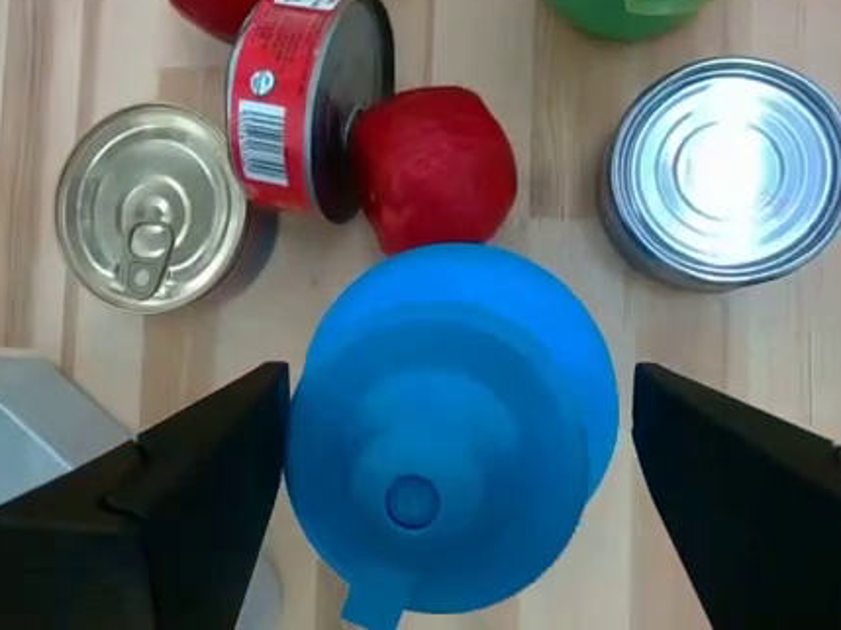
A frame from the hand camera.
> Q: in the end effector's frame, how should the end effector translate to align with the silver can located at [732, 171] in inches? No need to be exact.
4 inches to the right and 0 inches up, then it's aligned.
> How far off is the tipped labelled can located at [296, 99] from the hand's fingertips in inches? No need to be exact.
About 5 inches straight-line.
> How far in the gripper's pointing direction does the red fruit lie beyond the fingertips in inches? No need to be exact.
Roughly 4 inches ahead of the tips.
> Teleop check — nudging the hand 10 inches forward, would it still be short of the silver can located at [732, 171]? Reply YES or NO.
NO
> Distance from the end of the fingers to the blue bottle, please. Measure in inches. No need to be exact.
My estimate: 1 inch.
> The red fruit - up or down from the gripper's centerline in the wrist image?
In the picture, up.
